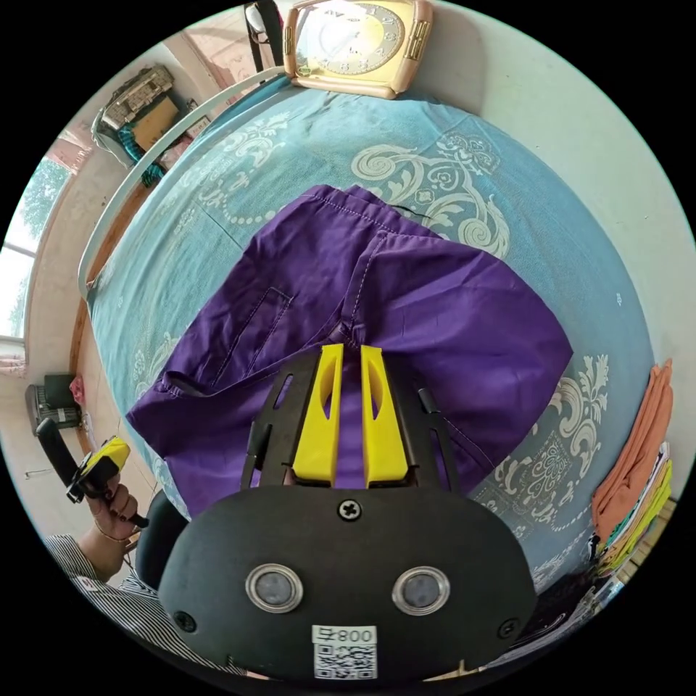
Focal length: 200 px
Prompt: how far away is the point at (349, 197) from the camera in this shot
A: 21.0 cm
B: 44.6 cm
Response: A

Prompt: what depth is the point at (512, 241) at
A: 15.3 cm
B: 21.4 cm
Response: B

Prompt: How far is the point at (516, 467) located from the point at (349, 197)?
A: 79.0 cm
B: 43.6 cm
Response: B

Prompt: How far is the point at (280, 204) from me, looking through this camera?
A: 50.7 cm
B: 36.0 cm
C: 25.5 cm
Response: C

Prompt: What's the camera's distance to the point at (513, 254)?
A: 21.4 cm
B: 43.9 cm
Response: A

